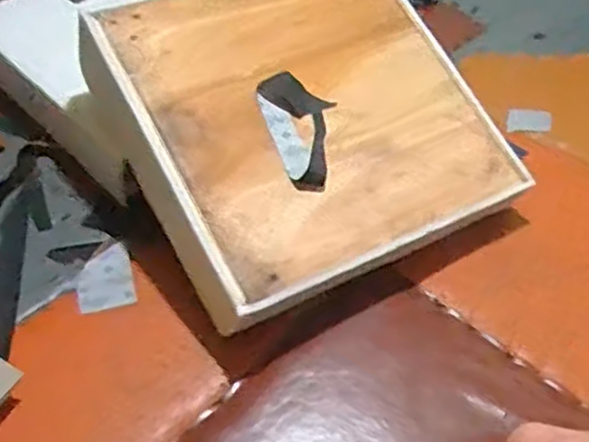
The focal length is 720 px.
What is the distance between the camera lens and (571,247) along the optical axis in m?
1.147

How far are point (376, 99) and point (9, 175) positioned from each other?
60.6 centimetres

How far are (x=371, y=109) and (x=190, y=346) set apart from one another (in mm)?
456

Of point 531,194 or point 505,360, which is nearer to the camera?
point 505,360

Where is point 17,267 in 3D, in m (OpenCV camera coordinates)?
(-0.405, 0.067, 1.052)

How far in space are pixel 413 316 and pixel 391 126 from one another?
0.973 ft

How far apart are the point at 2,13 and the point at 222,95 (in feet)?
2.324

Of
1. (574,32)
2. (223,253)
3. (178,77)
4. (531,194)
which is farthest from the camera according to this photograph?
(574,32)

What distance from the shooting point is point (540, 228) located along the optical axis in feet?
3.832

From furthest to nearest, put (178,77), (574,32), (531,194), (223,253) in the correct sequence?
(574,32)
(531,194)
(178,77)
(223,253)

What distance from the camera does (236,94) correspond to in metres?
1.082

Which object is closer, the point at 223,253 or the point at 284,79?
the point at 223,253

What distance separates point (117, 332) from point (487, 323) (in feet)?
1.708

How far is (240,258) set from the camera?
3.088ft

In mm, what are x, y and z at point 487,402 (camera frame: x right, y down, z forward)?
(251, 236, 943)

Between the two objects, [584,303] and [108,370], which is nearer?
[108,370]

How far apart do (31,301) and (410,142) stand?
1.990 ft

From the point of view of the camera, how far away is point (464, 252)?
3.667 ft

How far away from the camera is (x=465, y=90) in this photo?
3.885 feet

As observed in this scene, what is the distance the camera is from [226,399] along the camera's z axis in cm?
93.4

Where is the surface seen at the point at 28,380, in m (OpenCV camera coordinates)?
(-0.334, 0.201, 0.907)

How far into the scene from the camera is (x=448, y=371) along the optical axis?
38.37 inches

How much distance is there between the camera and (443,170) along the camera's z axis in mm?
1090
